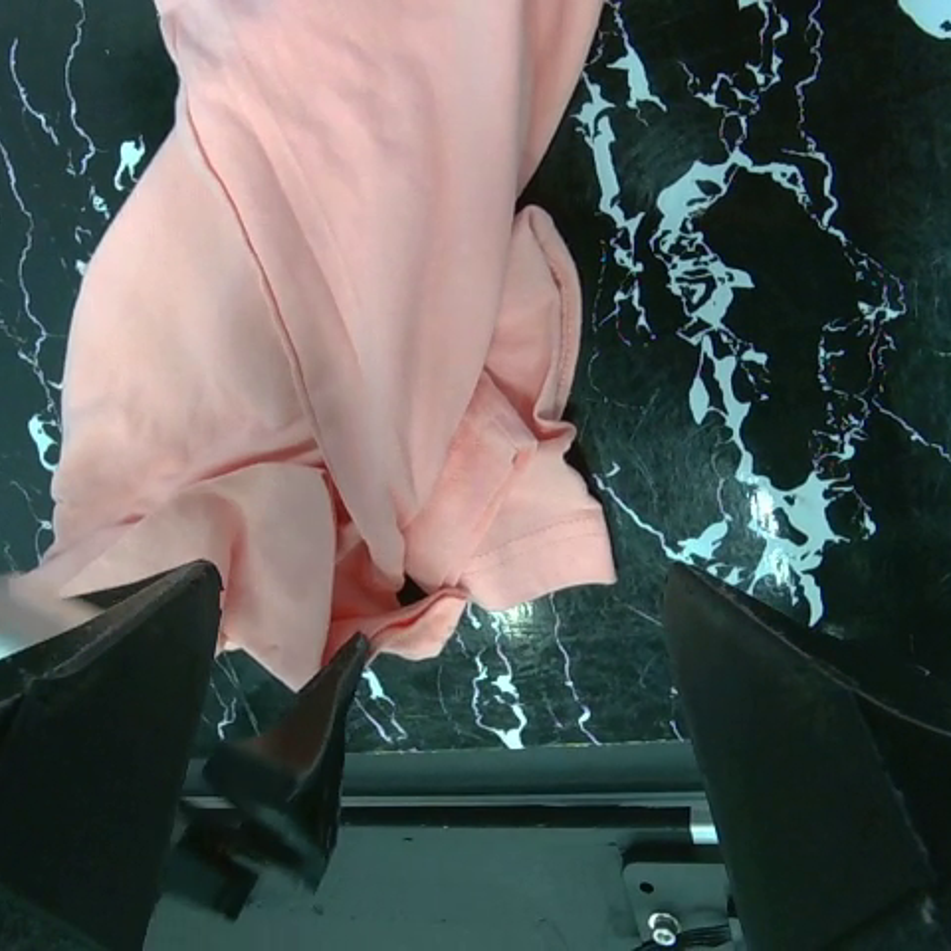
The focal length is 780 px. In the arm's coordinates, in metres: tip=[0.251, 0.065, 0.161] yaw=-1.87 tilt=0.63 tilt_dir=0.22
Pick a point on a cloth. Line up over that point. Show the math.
Cloth: at (327, 327)
Going straight down, the gripper lands at: (585, 408)
Offset right in the image ≈ -0.082 m
Offset up in the image ≈ 0.031 m
Image right, in the arm's axes = (cos(yaw), sin(yaw)) = (cos(-1.87), sin(-1.87)) = (-0.295, -0.956)
Image up, in the arm's axes = (-sin(yaw), cos(yaw)) = (0.956, -0.295)
Move = offset right · image right + offset up · image up = -0.082 · (-0.295, -0.956) + 0.031 · (0.956, -0.295) = (0.054, 0.069) m
New position = tip + move = (0.251, 0.065) + (0.054, 0.069) = (0.305, 0.134) m
Distance to move = √(0.054² + 0.069²) = 0.088 m
Lined up already (within 0.02 m)? 0.088 ≥ 0.02, so no
